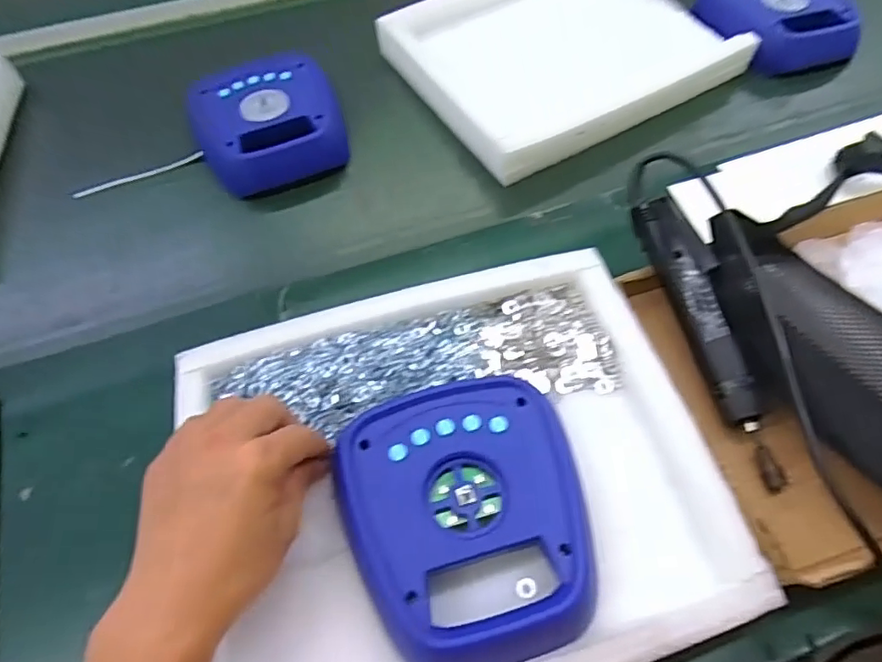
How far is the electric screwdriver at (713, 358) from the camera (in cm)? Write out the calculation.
Edge pixels: (653, 199), (786, 485)
Real size parallel to the image plane ≈ 25.3 cm
Size in the image = √((786 - 653)² + (485 - 199)²) = 315 px
Focal length ≈ 560 px
Depth = focal length · real size / size in the image = 560 · 25.3 / 315 = 45.0 cm
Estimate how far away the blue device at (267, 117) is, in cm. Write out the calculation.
Edge pixels: (198, 146), (338, 101)
Real size parallel to the image plane ≈ 16.6 cm
Size in the image = √((338 - 198)² + (146 - 101)²) = 147 px
Depth = focal length · real size / size in the image = 560 · 16.6 / 147 = 63.2 cm
